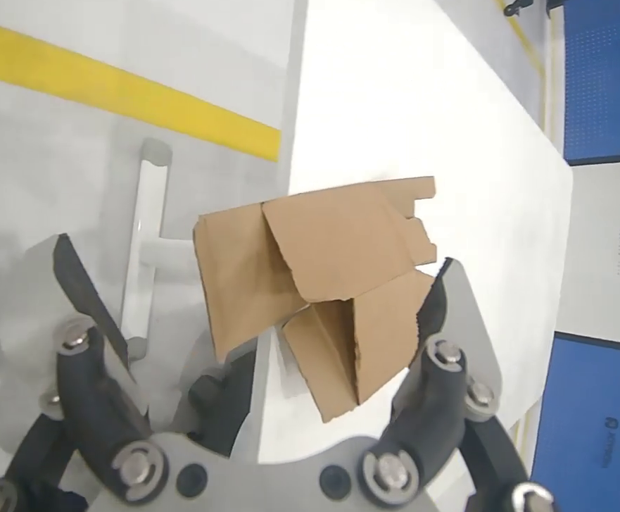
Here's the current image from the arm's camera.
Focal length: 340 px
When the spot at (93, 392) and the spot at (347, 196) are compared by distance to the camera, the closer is the spot at (93, 392).
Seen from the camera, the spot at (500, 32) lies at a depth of 224.5 cm.
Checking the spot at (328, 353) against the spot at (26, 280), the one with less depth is the spot at (26, 280).
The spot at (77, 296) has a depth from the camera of 8.8 cm.
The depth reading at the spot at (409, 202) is 29.1 cm.
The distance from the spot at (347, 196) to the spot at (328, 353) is 11.4 cm.
